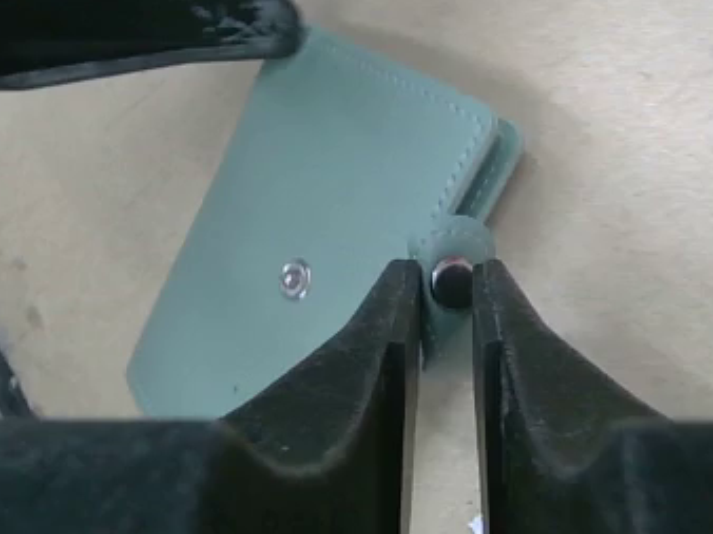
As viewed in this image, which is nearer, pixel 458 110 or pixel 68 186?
pixel 458 110

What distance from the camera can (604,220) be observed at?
172mm

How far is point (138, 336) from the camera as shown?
24.9 centimetres

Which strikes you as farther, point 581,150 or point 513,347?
point 581,150

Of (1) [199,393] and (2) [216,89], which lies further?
(2) [216,89]

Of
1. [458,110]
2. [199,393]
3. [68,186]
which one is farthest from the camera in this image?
[68,186]

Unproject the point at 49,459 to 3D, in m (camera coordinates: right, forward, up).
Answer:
(-0.012, 0.036, -0.008)

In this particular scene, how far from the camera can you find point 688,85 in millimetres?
163

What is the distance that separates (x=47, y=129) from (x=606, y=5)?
0.623 ft

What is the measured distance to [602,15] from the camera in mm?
175

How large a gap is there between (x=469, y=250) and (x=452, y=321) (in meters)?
0.018

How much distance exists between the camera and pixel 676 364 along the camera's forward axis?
0.531 ft

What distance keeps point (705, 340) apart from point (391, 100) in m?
0.082

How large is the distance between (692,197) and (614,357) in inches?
1.44

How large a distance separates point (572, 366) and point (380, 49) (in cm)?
13.3

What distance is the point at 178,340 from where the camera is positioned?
0.215 metres

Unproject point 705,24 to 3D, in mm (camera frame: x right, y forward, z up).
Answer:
(72, 162, 50)

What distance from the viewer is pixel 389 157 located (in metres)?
0.176

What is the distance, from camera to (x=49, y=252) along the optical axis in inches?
10.84

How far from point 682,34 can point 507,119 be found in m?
0.043

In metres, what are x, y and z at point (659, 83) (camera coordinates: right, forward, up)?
(0.064, 0.167, 0.039)

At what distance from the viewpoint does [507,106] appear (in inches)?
7.36

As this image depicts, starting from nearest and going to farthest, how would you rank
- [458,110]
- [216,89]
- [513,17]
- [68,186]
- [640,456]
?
[640,456] → [458,110] → [513,17] → [216,89] → [68,186]
